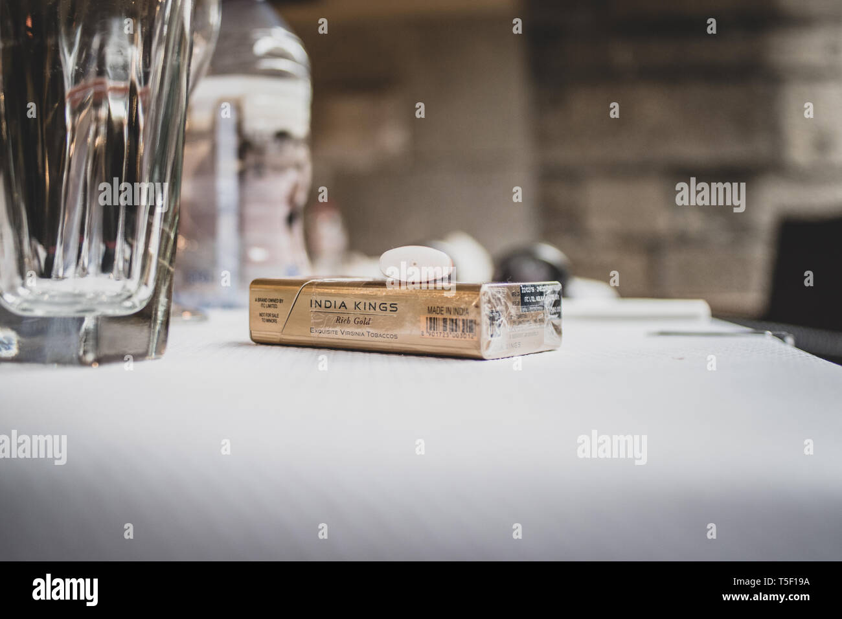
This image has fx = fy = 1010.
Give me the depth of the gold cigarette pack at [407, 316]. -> I'd say 29.4 centimetres.
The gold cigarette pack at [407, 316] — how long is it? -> 9.3 centimetres end to end.
